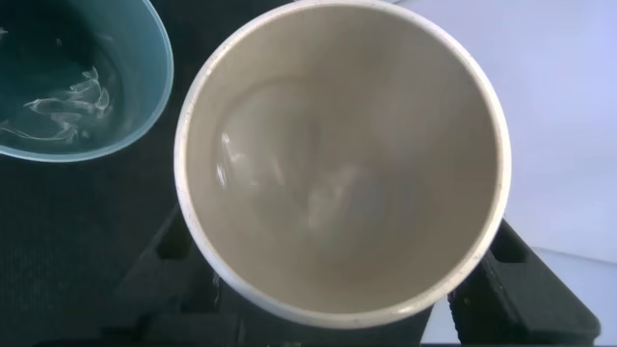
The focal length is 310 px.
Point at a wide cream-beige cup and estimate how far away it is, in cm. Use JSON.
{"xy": [343, 158], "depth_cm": 12.4}
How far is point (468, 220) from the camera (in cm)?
7.6
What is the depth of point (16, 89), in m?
0.163
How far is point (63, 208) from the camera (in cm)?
18.2
